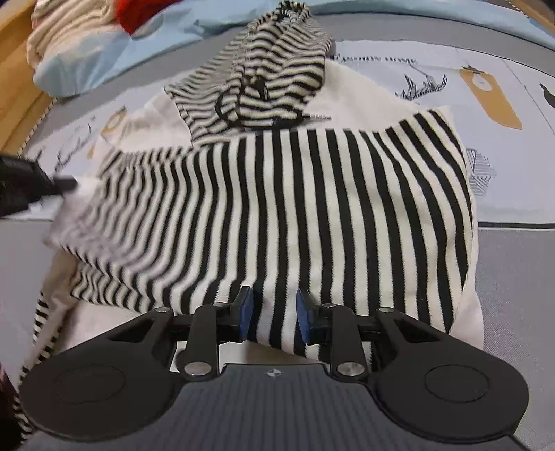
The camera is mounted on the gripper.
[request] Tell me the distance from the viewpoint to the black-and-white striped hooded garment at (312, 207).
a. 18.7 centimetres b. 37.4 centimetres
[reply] a.
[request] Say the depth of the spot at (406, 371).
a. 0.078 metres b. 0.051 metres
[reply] b.
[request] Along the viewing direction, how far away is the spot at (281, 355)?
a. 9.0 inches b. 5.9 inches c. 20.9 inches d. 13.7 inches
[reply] b.
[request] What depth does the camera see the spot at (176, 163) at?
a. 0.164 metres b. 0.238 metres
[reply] b.
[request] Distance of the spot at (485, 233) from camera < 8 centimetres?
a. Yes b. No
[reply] b.
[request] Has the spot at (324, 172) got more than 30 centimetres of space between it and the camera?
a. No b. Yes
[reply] a.
